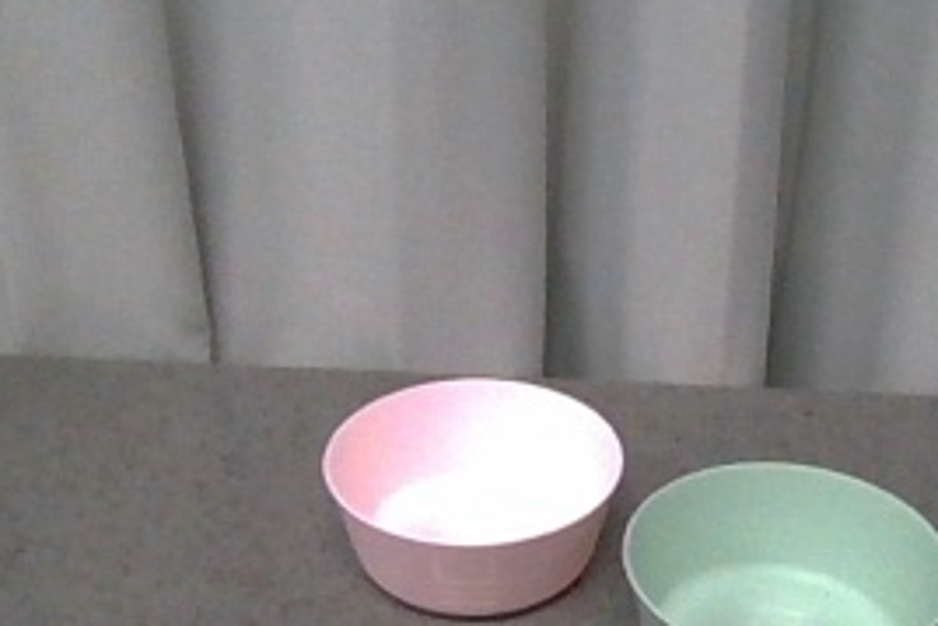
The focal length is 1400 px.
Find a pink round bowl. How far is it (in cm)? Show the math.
Position in the image: (477, 484)
Opposite edges: (334, 496), (610, 496)
Size in pixels = 610 - 334 = 276 px
Physical size ≈ 11.3 cm
Distance from the camera = focal length · physical size / size in pixels = 1400 · 11.3 / 276 = 57.3 cm
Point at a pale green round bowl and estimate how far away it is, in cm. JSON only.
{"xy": [796, 589], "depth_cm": 55.2}
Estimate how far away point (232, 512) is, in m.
0.61
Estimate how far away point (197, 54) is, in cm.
64.9
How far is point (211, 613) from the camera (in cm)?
54.9
